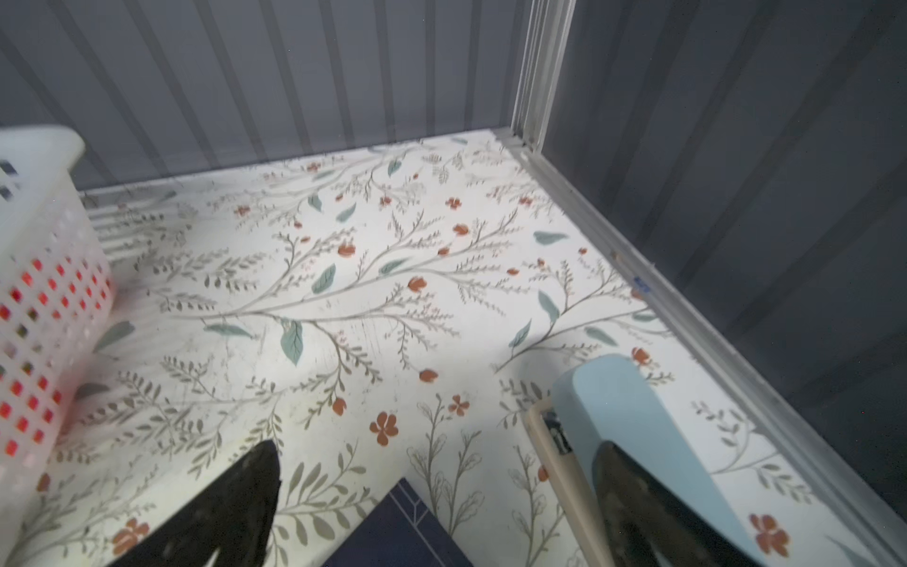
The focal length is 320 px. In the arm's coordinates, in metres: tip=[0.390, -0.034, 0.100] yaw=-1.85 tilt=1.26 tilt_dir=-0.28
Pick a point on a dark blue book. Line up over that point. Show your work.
Dark blue book: at (401, 536)
Going straight down, the gripper lands at: (438, 521)
Gap right in the image ≈ -0.017 m
Gap up in the image ≈ -0.006 m
Image right, in the arm's axes = (cos(yaw), sin(yaw)) = (cos(-1.85), sin(-1.85)) = (-0.276, -0.961)
Image up, in the arm's axes = (-sin(yaw), cos(yaw)) = (0.961, -0.276)
Move = gap right * image right + gap up * image up = -0.017 * (-0.276, -0.961) + (-0.006) * (0.961, -0.276) = (-0.001, 0.018) m
New position = tip + move = (0.390, -0.034) + (-0.001, 0.018) = (0.389, -0.016) m
Distance to move = sqrt((-0.001)^2 + 0.018^2) = 0.018 m
Already lined up (within 0.02 m)? 0.018 < 0.02, so yes
